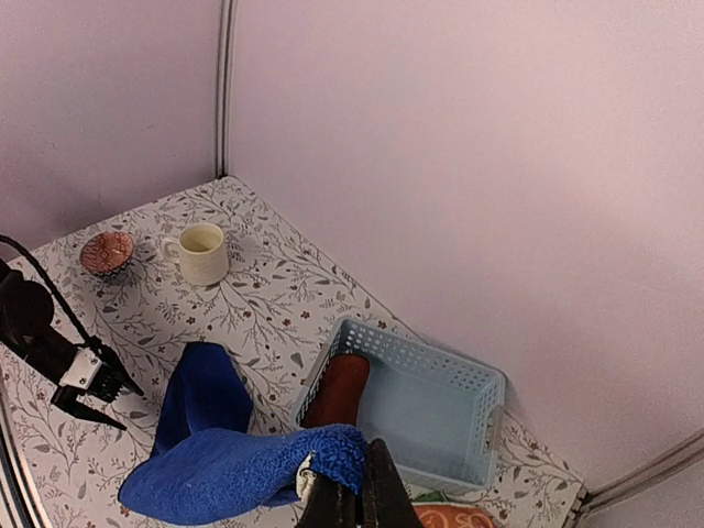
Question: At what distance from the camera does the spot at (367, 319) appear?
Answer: 71.0 centimeters

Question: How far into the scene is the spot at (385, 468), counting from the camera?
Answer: 7.5 centimeters

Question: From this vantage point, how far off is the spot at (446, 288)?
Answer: 61.1 centimeters

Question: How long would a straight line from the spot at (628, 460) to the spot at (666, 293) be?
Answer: 30.9 centimeters

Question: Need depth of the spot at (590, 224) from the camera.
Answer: 40.1 centimeters

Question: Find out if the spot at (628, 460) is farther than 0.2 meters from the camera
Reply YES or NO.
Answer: YES

